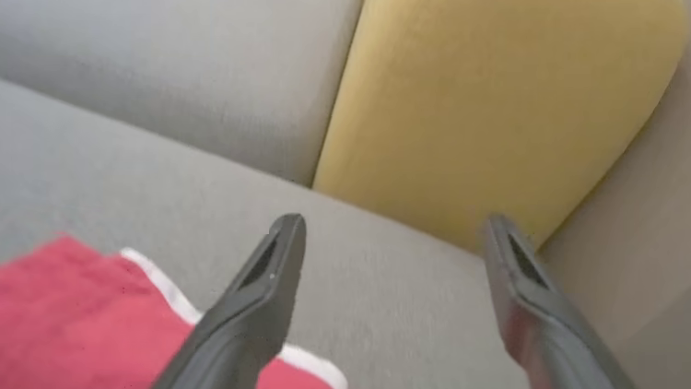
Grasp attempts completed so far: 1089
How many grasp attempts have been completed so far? 1089 grasp attempts
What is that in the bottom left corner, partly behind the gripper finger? A red cloth with white edging
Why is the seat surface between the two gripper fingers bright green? It isn't green; it's grey.
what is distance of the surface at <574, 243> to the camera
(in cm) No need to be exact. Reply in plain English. The camera is 53 centimetres from the surface at <574, 243>.
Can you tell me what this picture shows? A two-fingered gripper is held over a piece of upholstered furniture with a cushion at the back and some fabric lying on the seat.
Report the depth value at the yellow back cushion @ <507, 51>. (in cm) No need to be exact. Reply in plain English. It's roughly 43 centimetres from the lens.
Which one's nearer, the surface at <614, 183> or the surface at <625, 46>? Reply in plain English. The surface at <625, 46> is closest.
